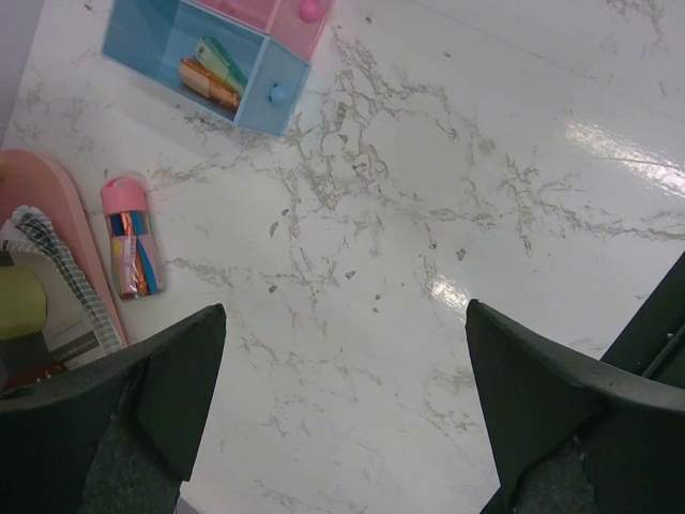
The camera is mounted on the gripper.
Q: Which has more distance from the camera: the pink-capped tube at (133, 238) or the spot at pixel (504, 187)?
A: The pink-capped tube at (133, 238).
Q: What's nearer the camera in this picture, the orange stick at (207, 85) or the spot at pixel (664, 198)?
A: The spot at pixel (664, 198).
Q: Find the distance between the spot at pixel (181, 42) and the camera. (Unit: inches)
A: Approx. 17.1 in.
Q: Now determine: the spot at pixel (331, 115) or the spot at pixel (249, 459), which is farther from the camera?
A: The spot at pixel (249, 459).
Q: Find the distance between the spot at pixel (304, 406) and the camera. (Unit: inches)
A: Approx. 17.0 in.
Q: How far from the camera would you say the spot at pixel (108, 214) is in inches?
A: Approx. 17.2 in.
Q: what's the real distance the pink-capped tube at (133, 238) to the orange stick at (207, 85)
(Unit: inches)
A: Approx. 6.9 in.
